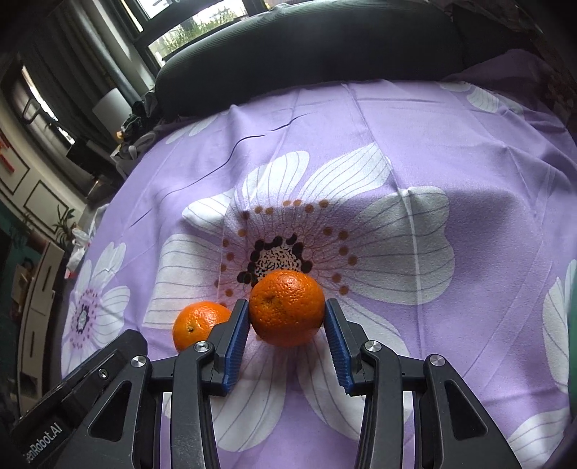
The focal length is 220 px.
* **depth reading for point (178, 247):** 6.6 inches.
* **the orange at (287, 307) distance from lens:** 4.1 inches.
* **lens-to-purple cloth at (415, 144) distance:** 6.8 inches.
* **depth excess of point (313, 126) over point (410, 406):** 5.9 inches.
